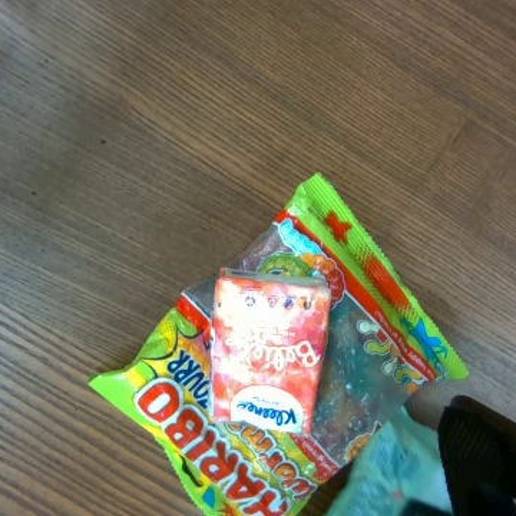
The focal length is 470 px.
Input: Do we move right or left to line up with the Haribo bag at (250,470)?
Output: Right.
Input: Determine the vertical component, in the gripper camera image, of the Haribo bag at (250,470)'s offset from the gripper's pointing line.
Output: Down 13.9 centimetres.
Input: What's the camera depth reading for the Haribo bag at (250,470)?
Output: 24.8 centimetres.
